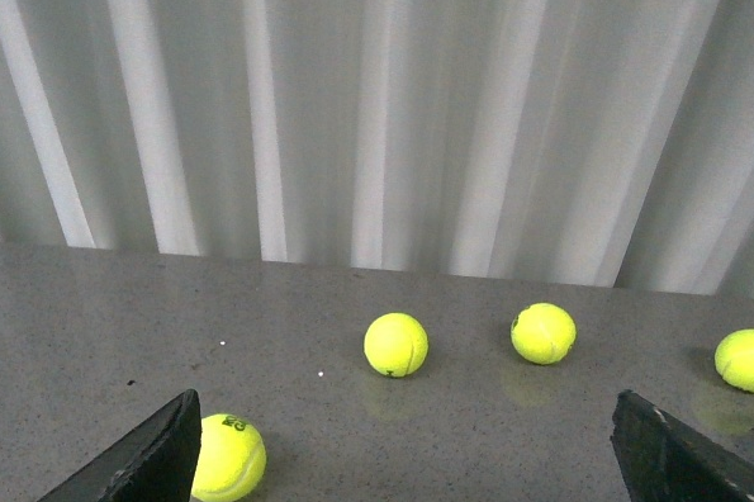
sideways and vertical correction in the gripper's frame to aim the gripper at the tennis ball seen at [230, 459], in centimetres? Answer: left by 10.1 cm; down by 21.0 cm
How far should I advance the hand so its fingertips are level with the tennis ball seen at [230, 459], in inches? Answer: about 7.3 in
